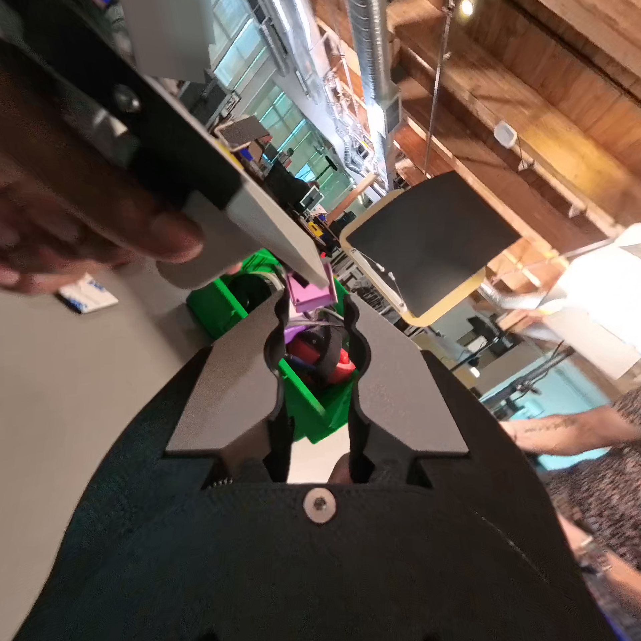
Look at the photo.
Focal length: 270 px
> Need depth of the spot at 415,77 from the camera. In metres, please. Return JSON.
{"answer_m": 4.101}
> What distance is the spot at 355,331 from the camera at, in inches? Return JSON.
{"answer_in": 4.2}
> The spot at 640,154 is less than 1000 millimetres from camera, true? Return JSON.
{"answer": false}
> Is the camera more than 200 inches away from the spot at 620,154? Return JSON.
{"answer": false}
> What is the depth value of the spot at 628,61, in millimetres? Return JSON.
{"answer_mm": 1718}
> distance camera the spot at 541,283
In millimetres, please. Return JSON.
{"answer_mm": 4768}
